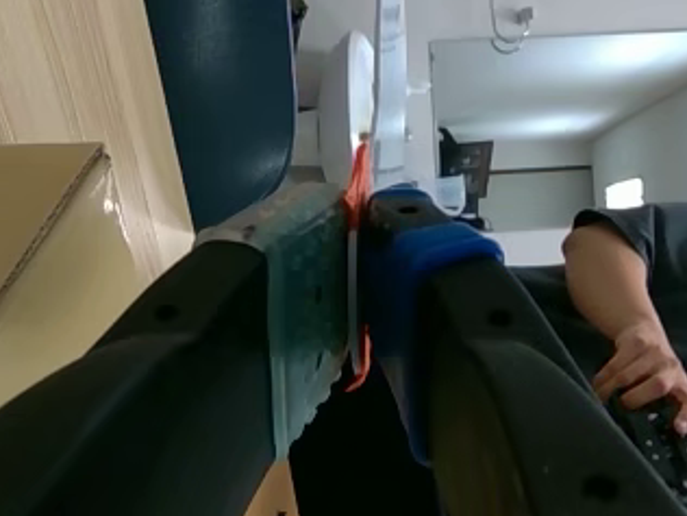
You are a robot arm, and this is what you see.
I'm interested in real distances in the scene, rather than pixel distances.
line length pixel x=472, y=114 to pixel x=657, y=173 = 72.1 cm.
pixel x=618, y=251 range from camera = 102.9 cm.
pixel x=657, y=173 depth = 303.8 cm.
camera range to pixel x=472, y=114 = 314.9 cm.
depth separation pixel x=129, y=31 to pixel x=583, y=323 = 53.6 cm.
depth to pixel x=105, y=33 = 46.6 cm.
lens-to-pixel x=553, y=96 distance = 299.4 cm.
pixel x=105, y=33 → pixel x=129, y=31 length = 4.0 cm.
